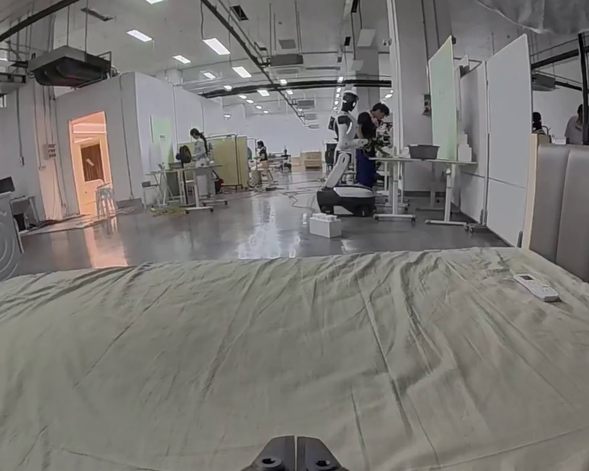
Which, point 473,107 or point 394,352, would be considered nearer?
point 394,352

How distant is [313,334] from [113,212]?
686.9cm

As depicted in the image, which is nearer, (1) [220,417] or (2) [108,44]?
(1) [220,417]

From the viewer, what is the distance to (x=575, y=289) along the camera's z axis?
0.642 metres

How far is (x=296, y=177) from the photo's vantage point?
7101mm

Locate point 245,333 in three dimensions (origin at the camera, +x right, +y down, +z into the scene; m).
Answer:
(-0.089, 0.172, 0.589)

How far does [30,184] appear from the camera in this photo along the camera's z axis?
5.945 metres

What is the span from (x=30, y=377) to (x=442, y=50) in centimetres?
457.0

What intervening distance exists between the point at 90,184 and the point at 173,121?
7.603 ft

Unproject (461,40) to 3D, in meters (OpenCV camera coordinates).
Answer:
(3.048, -3.770, 5.408)

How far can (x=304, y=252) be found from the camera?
292.3 cm

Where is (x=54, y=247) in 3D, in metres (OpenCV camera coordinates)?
(-3.522, 0.039, 4.301)

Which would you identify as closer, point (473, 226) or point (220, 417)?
point (220, 417)

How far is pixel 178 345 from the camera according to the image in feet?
1.816

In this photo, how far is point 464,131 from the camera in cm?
372.0

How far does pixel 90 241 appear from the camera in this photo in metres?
4.392

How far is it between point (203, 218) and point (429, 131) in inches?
153.59

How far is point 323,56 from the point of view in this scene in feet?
23.996

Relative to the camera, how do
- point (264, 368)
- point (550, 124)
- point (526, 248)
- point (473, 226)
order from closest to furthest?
1. point (264, 368)
2. point (526, 248)
3. point (473, 226)
4. point (550, 124)

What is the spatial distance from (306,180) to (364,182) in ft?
8.876

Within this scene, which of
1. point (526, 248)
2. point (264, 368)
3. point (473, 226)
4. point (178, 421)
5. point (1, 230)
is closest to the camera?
point (178, 421)

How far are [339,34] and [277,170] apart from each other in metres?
3.509

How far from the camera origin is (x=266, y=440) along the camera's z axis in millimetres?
337
